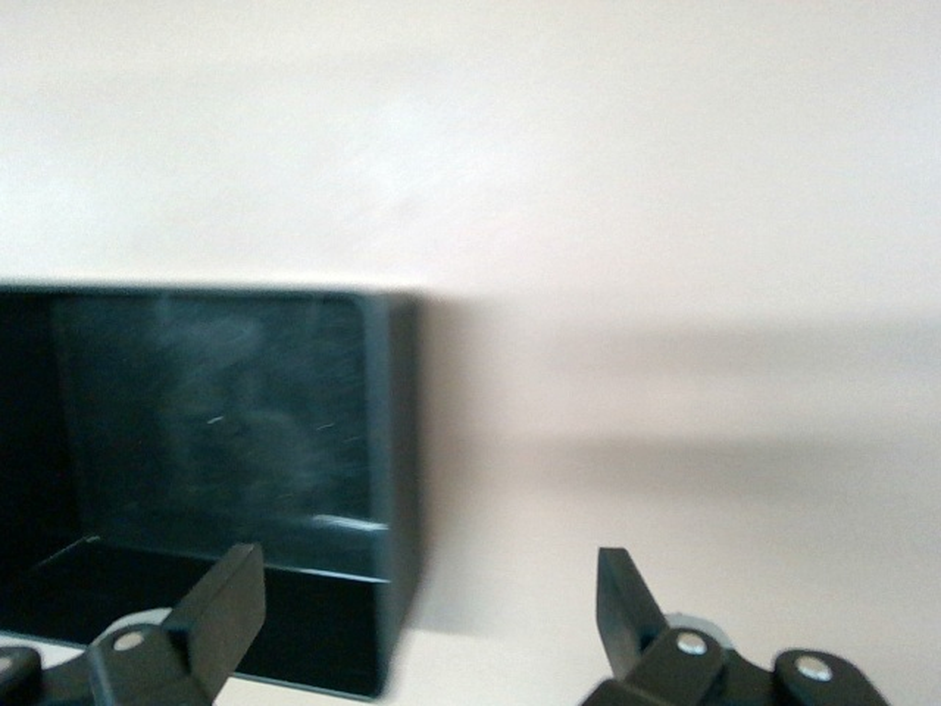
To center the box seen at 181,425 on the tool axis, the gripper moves 20.8cm to the left and 2.4cm down.
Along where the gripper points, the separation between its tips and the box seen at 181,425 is 26.5cm.
